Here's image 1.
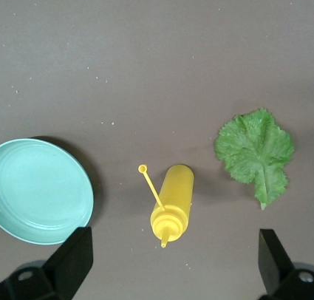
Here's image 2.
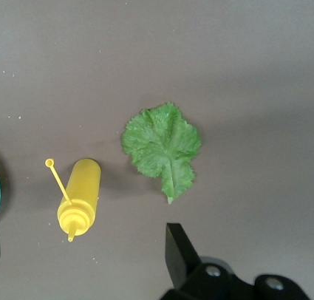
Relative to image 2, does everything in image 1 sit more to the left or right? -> Right.
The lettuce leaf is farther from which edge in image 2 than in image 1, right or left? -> Right.
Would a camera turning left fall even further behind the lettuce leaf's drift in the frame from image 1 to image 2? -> No.
